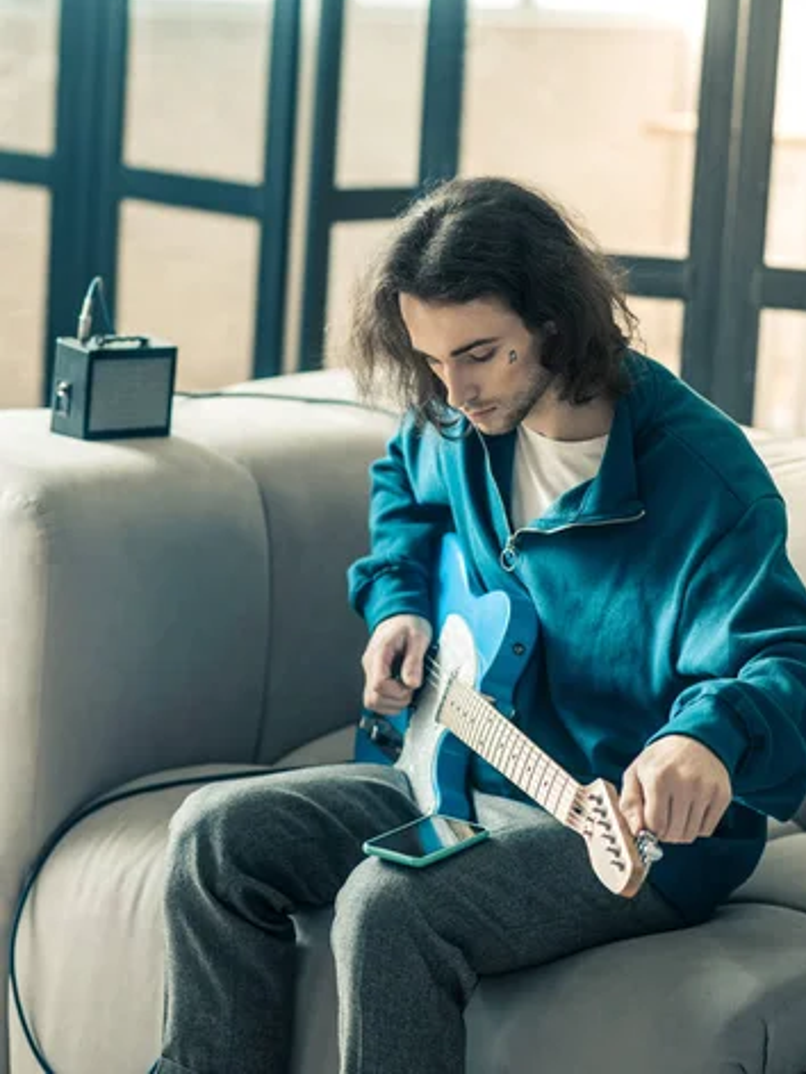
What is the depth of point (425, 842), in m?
3.984
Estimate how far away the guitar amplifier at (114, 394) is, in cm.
467.1
